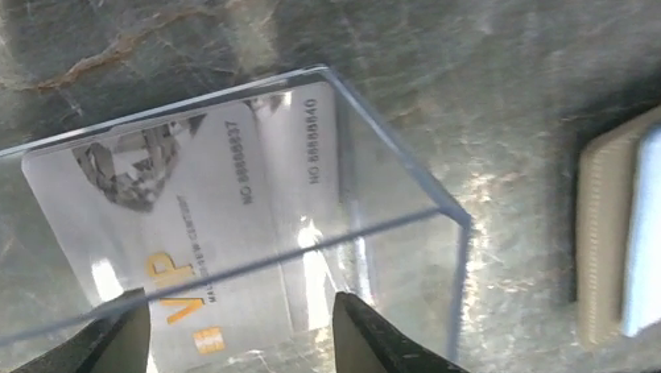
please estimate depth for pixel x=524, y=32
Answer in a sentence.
The distance between the lens and pixel x=524, y=32 is 15.7 cm.
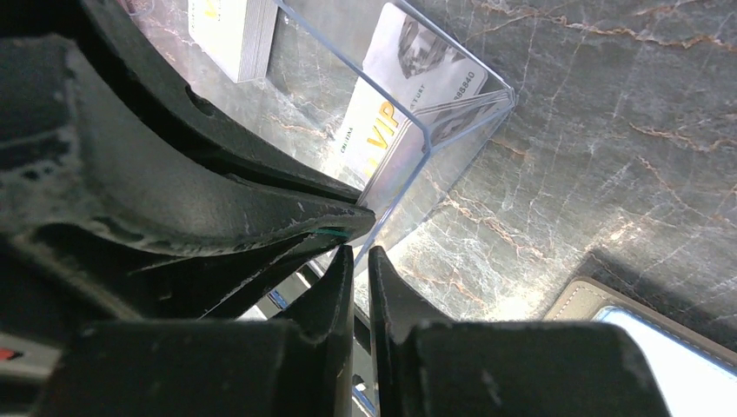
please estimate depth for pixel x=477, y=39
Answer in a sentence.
The distance between the lens and pixel x=477, y=39 is 14.4 cm.
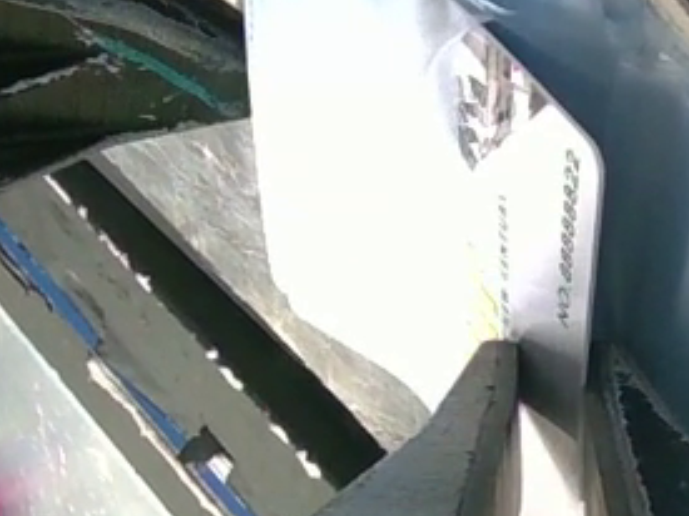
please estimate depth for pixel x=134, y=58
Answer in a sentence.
The distance between the lens and pixel x=134, y=58 is 17.2 cm.
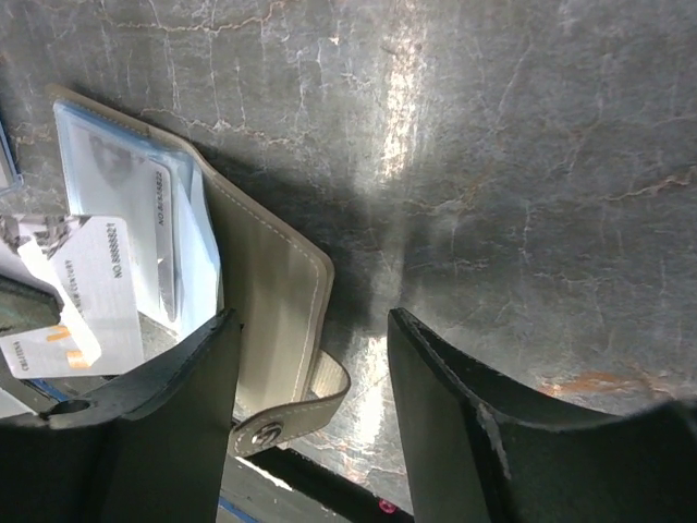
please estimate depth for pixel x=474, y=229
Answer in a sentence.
The distance between the lens and pixel x=474, y=229 is 13.8 cm.
